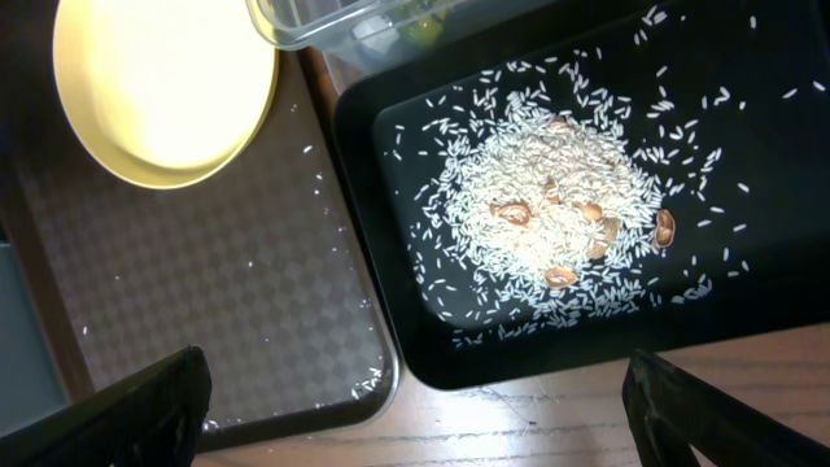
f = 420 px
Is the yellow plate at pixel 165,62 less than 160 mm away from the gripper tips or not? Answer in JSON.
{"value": false}
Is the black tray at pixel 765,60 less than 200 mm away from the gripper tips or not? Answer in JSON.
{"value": false}
